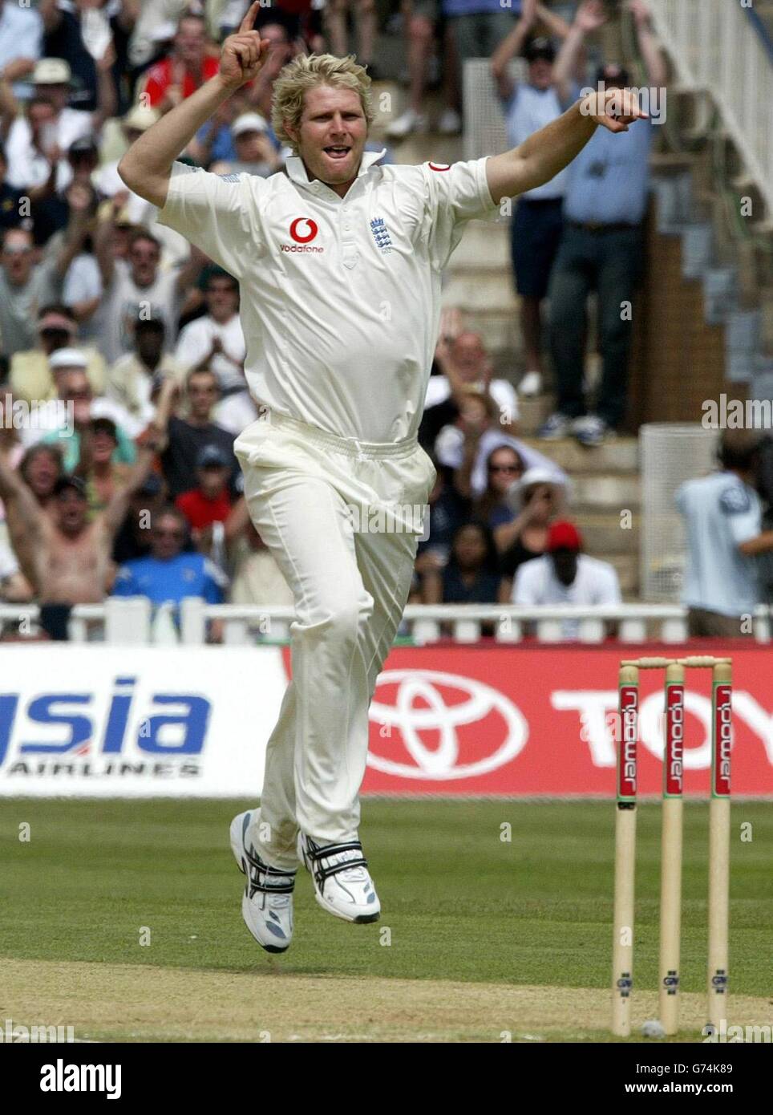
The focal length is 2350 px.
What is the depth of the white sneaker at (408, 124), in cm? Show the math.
Opposite edges: (386, 134), (424, 115)
Physical span across the line of sight ~ 35.1 cm
Span in the image = sqrt((424 - 386)**2 + (134 - 115)**2) = 42 px
Distance = focal length * physical span / span in the image = 2350 * 35.1 / 42 = 1963.9 cm
